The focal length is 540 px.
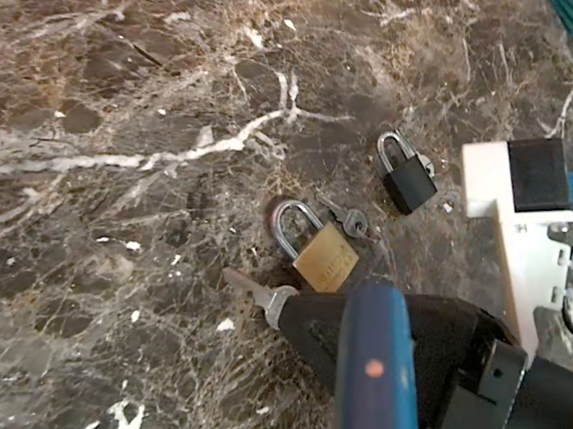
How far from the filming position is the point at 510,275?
0.220 metres

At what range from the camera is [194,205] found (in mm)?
281

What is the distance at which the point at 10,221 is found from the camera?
0.242m

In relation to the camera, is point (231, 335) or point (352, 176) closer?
point (231, 335)

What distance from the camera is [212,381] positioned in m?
0.261

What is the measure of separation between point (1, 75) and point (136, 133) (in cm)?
5.9

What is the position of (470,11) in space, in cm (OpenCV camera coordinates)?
(16.7, -17.2, 45.9)

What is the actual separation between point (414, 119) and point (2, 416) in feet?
0.919

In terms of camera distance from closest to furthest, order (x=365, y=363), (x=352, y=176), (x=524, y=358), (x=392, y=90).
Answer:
(x=365, y=363), (x=524, y=358), (x=352, y=176), (x=392, y=90)

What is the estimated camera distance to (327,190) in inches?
12.70

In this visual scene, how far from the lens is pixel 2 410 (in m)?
0.224

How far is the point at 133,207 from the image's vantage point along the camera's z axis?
267 millimetres

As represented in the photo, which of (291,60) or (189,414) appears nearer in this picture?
(189,414)

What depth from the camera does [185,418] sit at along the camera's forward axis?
251 millimetres

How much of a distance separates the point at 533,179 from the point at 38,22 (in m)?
0.238

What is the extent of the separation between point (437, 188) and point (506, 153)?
145 mm

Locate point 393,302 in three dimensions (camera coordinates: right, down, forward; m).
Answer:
(0.020, 0.015, 0.100)

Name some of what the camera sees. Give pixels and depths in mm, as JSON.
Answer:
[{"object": "black padlock", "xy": [405, 180], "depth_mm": 341}, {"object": "blue padlock", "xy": [372, 381], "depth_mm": 85}, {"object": "brass padlock", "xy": [323, 255], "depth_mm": 297}]
